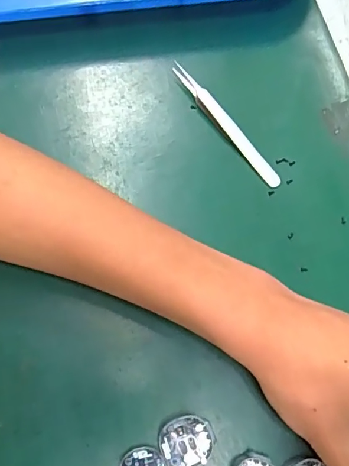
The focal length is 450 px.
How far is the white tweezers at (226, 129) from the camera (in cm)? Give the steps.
Edges: (173, 65), (279, 187)
True size across the line of sight ≈ 11.1 cm
Size in pixels = sqrt((279 - 173)^2 + (187 - 65)^2) = 162 px
Distance = focal length * true size / size in pixels = 450 * 11.1 / 162 = 30.8 cm
